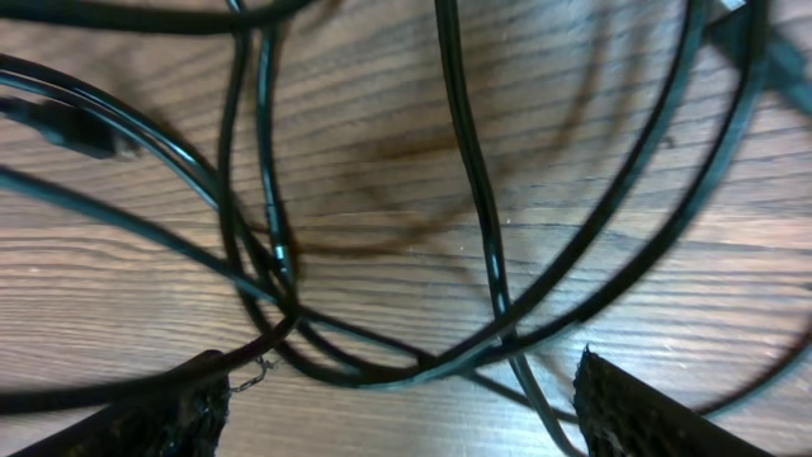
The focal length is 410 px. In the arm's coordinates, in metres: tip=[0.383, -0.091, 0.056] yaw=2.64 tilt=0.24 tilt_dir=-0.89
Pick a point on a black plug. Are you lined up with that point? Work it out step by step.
Black plug: pixel (66, 125)
Spot straight below the gripper: (443, 260)
Gap right in the picture ~ -0.134 m
Gap up in the picture ~ 0.047 m
Picture right, in the arm's axes = (cos(yaw), sin(yaw)) = (cos(2.64), sin(2.64)) = (-0.877, 0.481)
Picture up, in the arm's axes = (-sin(yaw), cos(yaw)) = (-0.481, -0.877)
Move = gap right * picture right + gap up * picture up = -0.134 * (-0.877, 0.481) + 0.047 * (-0.481, -0.877) = (0.095, -0.106) m
Goal = tip + move = (0.383, -0.091) + (0.095, -0.106) = (0.478, -0.197) m
Length of the move = sqrt(0.095**2 + (-0.106)**2) = 0.142 m
Lined up (within 0.02 m)? 0.142 >= 0.02, so no
